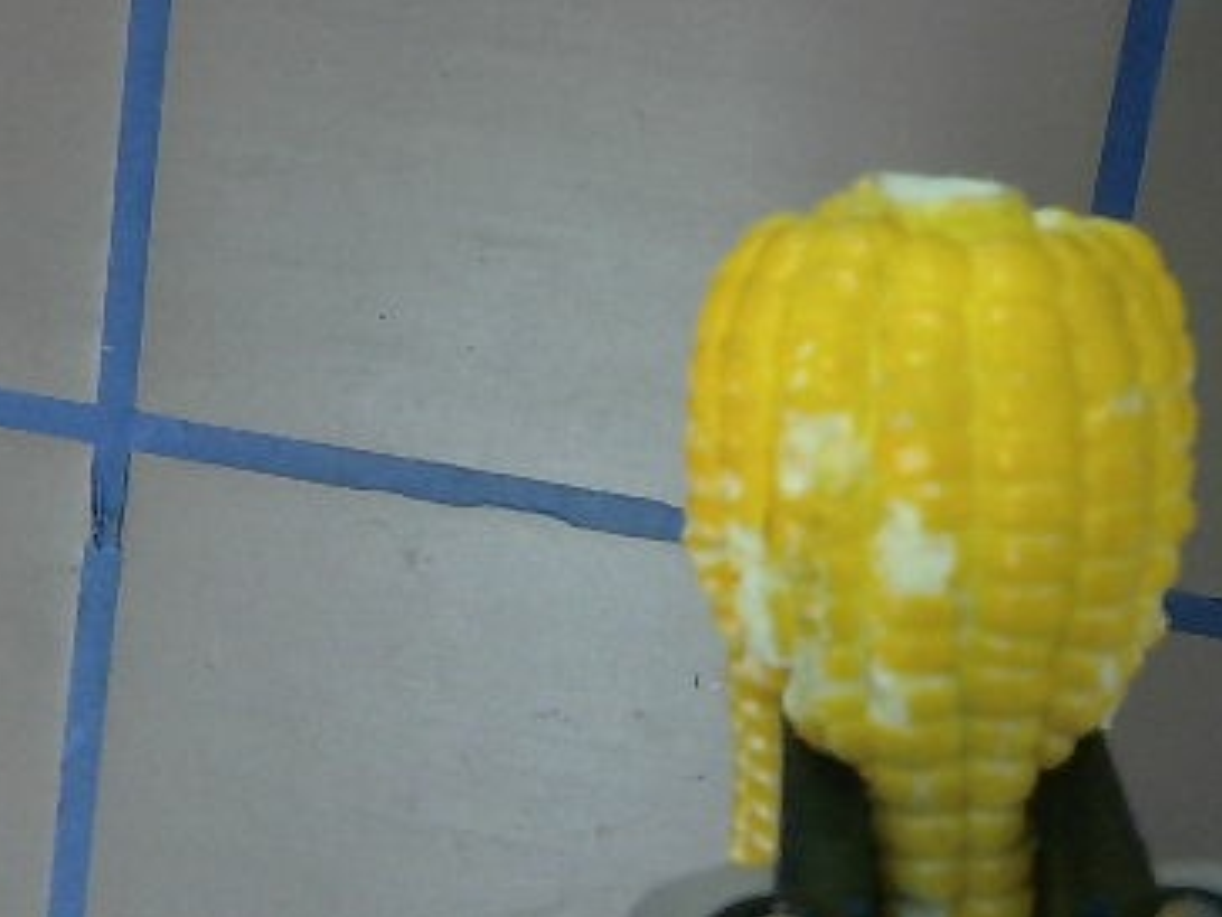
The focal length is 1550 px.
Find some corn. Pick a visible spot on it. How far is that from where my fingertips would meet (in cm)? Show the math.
Where the fingertips would meet: at (935, 801), depth ~ 16.0 cm
Corn: at (945, 371), depth ~ 13.7 cm
Forward = object depth - fingertip depth = 13.7 - 16.0 = -2.3 cm
Right of the fingertips ~ -0.1 cm
Down from the fingertips ~ -4.7 cm
Straight-line distance = sqrt(forward**2 + right**2 + down**2) = sqrt((-2.3)**2 + (-0.1)**2 + (-4.7)**2) = 5.2 cm
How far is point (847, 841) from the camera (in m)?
0.131
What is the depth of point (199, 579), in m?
0.396
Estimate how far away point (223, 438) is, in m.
0.391
